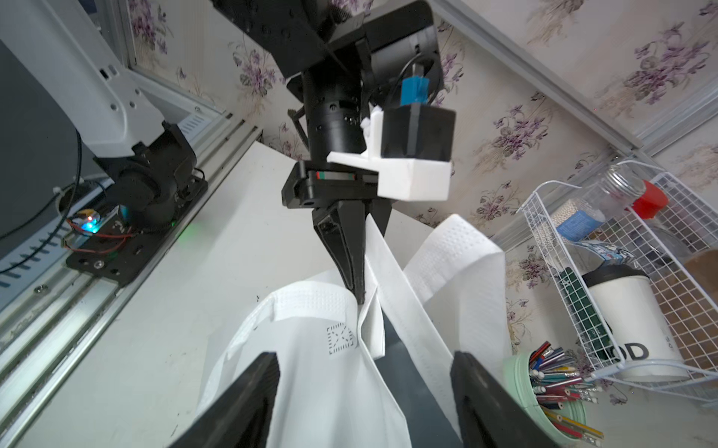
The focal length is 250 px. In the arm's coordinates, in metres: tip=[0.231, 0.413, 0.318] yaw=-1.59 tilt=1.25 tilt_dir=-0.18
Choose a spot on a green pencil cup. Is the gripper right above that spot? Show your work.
Green pencil cup: pixel (517, 381)
Where the gripper would land: (246, 438)
Error right in the image ≈ 0.324 m
Error up in the image ≈ 0.061 m
Image right, in the arm's axes = (cos(yaw), sin(yaw)) = (cos(-1.59), sin(-1.59)) = (-0.019, -1.000)
Image up, in the arm's axes = (-sin(yaw), cos(yaw)) = (1.000, -0.019)
Move = error right × image right + error up × image up = 0.324 × (-0.019, -1.000) + 0.061 × (1.000, -0.019) = (0.055, -0.325) m
Target = tip + move = (0.231, 0.413) + (0.055, -0.325) = (0.286, 0.088) m
Distance to move = √(0.055² + (-0.325)²) = 0.330 m
Lined up (within 0.02 m)? 0.330 ≥ 0.02, so no
